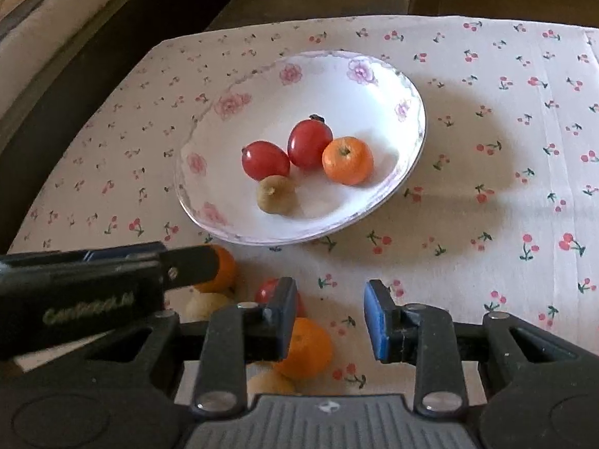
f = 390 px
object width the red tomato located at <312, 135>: 27 millimetres
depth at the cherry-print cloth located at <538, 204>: 228 millimetres
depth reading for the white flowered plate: 300 millimetres
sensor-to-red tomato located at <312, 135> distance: 265 millimetres
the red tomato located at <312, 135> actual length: 39 millimetres
